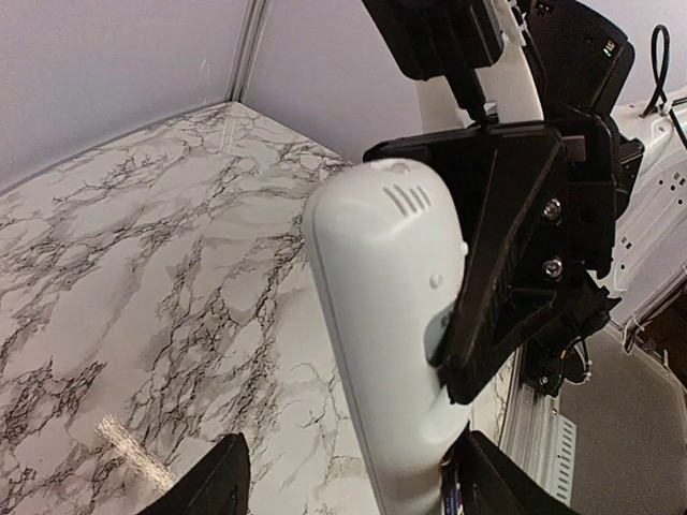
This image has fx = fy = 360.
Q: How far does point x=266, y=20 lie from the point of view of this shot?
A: Maybe 64.1cm.
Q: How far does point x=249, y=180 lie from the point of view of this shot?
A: Maybe 53.5cm.
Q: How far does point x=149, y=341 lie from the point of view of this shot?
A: Maybe 30.6cm.
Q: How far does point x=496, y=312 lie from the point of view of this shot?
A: Maybe 7.8cm.
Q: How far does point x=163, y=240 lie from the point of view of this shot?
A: Maybe 39.6cm.
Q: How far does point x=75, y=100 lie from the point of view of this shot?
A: Maybe 40.3cm.
